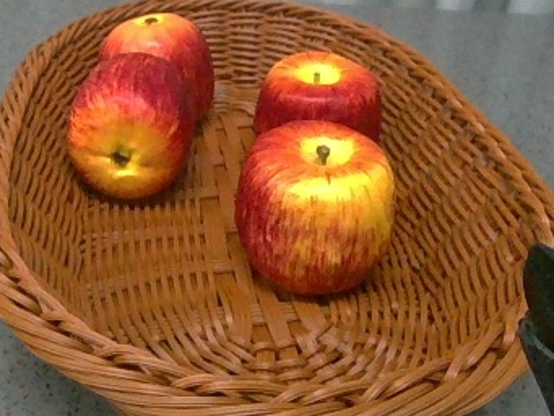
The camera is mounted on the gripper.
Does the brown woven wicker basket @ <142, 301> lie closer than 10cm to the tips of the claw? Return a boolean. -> false
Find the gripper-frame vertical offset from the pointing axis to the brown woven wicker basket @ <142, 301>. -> down 0.136m
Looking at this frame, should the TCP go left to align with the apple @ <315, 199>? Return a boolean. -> false
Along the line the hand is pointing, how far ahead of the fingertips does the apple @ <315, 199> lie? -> 0.127m
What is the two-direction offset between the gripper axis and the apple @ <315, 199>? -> right 0.043m / down 0.084m
